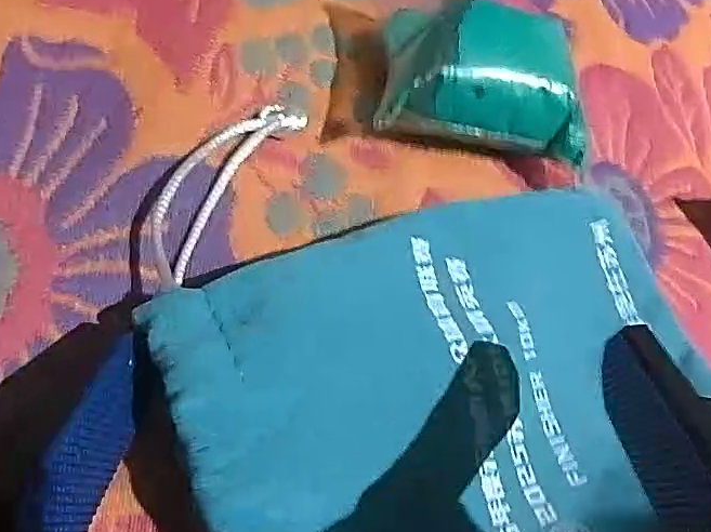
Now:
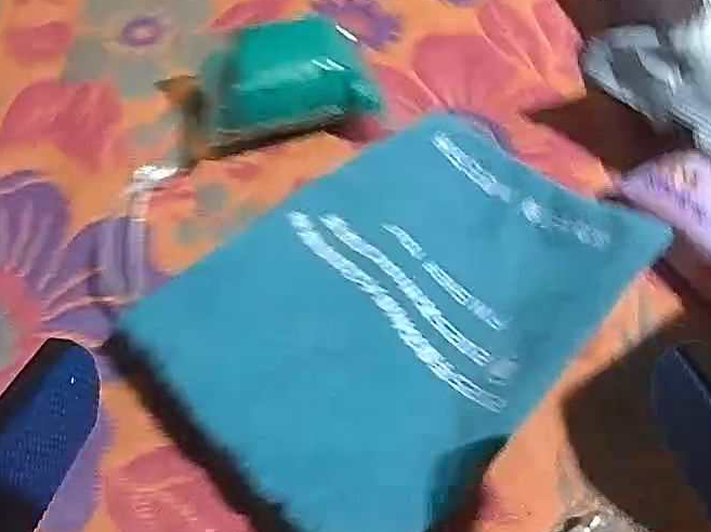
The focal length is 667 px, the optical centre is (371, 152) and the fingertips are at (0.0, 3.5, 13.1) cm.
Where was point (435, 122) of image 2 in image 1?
[599, 200]
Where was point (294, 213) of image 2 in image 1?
[419, 240]
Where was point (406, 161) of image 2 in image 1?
[553, 227]
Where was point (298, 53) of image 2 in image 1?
[521, 58]
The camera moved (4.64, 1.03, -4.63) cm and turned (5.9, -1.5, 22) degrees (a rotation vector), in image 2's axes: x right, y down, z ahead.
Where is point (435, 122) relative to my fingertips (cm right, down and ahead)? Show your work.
In image 1: (599, 200)
Lens distortion: small
Without the rotation = (599, 200) rotated by (-5.9, 1.5, -22) degrees = (634, 175)
Shift in x = 634 − 435 = 199 px
Pixels from centre = 634 − 371 = 263 px
Depth = (focal length × move right − pixels from centre × move ahead) ÷ shift = (667 × 4.64 − 263 × (-4.63)) ÷ 199 = (3094.88 − (-1217.69)) ÷ 199 = 4312.57 ÷ 199 = 21.7 cm
Right of the camera = (x − centre x) × depth ÷ focal length = (435 − 371) × 21.7 ÷ 667 = 2.1 cm
Down from the camera = (y − centre y) × depth ÷ focal length = (122 − 152) × 21.7 ÷ 667 = -1.0 cm
Offset = (right, down, depth) − fingertips = (2.1, -1.0, 21.7) − (0.0, 3.5, 13.1) = (2.1, -4.5, 8.6) cm
Between the fingers? no
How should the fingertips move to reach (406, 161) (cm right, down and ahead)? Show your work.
In image 1: (553, 227)
Lens distortion: small
Without the rotation = (553, 227) rotated by (-5.9, 1.5, -22) degrees = (602, 218)
Shift in x = 602 − 406 = 196 px
Pixels from centre = 602 − 371 = 231 px
Depth = (focal length × move right − pixels from centre × move ahead) ÷ shift = (667 × 4.64 − 231 × (-4.63)) ÷ 196 = (3094.88 − (-1069.53)) ÷ 196 = 4164.41 ÷ 196 = 21.2 cm
Right of the camera = (x − centre x) × depth ÷ focal length = (406 − 371) × 21.2 ÷ 667 = 1.1 cm
Down from the camera = (y − centre y) × depth ÷ focal length = (161 − 152) × 21.2 ÷ 667 = 0.3 cm
Offset = (right, down, depth) − fingertips = (1.1, 0.3, 21.2) − (0.0, 3.5, 13.1) = (1.1, -3.2, 8.1) cm
Between the fingers? no
